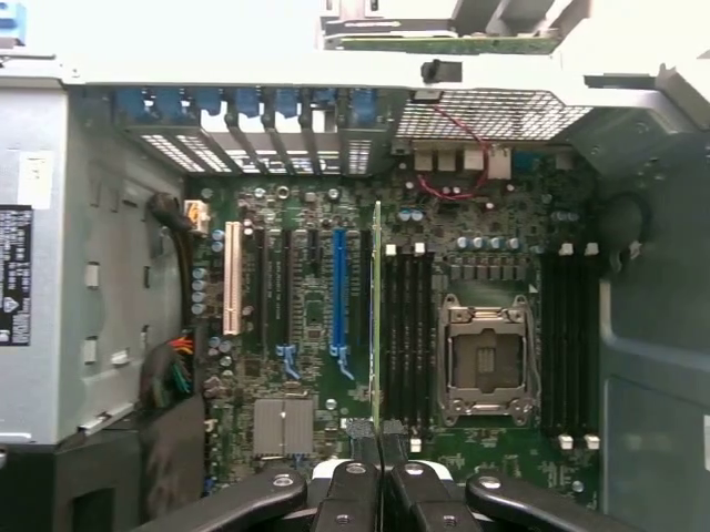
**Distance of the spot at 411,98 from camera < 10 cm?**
No.

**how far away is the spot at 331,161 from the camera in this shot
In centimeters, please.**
30.7

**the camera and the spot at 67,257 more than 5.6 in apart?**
Yes.

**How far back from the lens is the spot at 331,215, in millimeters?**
347

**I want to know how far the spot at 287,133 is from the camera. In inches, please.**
9.8

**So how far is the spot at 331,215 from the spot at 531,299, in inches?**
6.8

